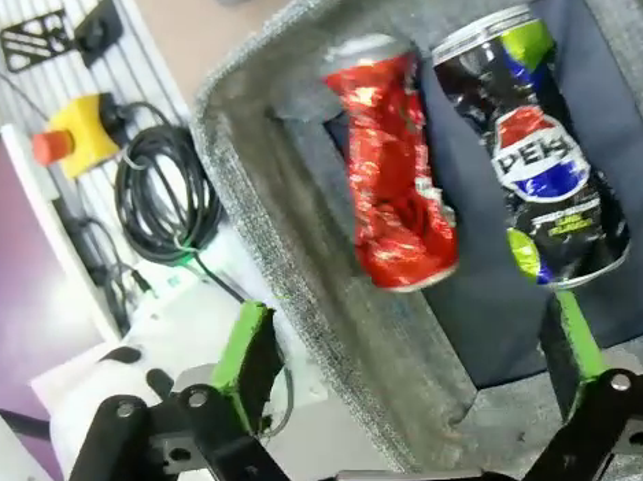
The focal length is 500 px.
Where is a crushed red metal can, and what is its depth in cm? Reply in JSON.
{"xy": [390, 184], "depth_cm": 25.7}
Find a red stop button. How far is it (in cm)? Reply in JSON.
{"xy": [55, 144], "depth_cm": 45.2}
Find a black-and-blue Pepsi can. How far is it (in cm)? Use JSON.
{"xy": [536, 163], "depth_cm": 21.7}
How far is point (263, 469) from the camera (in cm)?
7.4
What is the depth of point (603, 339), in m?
0.273
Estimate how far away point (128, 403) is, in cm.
8.9
